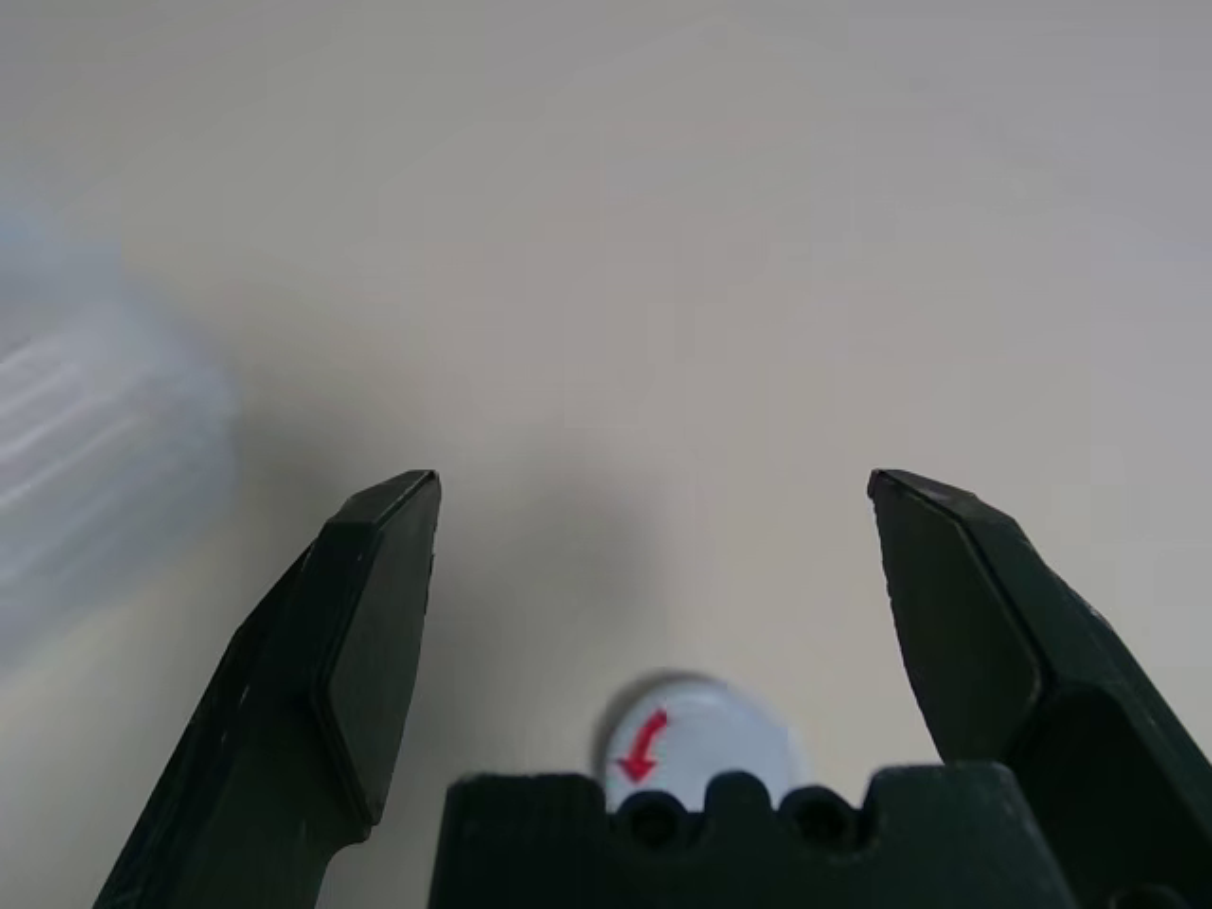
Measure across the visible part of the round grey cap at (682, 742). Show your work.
Actual size ≈ 5.0 cm
Endpoints: (597, 742), (794, 742)
Apparent size = 794 - 597 = 197 px
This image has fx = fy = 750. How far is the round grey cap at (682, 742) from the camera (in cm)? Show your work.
Depth = focal length × actual size / apparent size = 750 × 5.0 / 197 = 19.0 cm
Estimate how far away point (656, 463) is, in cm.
22.6
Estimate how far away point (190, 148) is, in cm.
26.9
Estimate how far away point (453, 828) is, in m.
0.060
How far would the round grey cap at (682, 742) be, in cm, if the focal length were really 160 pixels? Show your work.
Depth = focal length × actual size / apparent size = 160 × 5.0 / 197 = 4.1 cm
